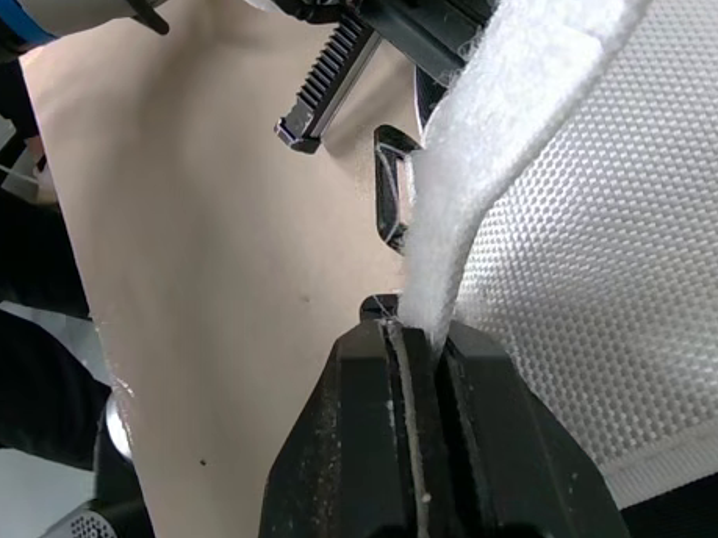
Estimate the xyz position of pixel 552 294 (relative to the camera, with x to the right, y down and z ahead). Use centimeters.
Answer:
(3.2, 0.4, 10.1)

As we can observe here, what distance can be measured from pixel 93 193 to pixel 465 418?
240 millimetres

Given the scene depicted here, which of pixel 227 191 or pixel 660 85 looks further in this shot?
pixel 227 191

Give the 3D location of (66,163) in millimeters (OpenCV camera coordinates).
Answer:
(-135, -49, 282)

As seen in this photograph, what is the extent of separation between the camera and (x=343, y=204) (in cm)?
19.0

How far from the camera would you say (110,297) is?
0.241 meters

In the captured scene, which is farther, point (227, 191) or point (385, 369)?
point (227, 191)

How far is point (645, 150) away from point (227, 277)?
14.0 centimetres

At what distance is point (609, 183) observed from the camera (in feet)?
0.341

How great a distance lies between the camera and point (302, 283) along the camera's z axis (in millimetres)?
190

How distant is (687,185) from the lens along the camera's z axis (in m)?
0.101

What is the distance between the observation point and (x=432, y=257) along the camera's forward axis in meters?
0.081

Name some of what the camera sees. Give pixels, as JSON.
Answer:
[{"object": "white strap", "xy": [545, 72]}]

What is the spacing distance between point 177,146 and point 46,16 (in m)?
0.061

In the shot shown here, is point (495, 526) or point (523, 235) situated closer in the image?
point (495, 526)

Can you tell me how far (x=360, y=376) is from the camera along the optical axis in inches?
2.73

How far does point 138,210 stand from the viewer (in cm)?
24.4

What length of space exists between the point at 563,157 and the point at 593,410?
45 millimetres
